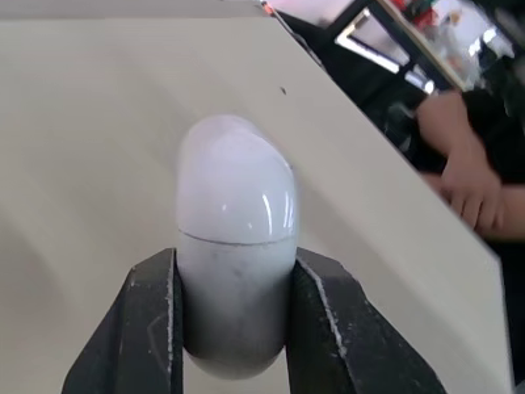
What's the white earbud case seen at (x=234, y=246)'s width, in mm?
19 millimetres.

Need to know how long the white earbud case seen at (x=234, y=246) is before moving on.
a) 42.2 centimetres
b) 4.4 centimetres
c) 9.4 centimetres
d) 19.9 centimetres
b) 4.4 centimetres

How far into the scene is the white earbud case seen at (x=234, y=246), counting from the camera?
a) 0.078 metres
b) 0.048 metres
a) 0.078 metres

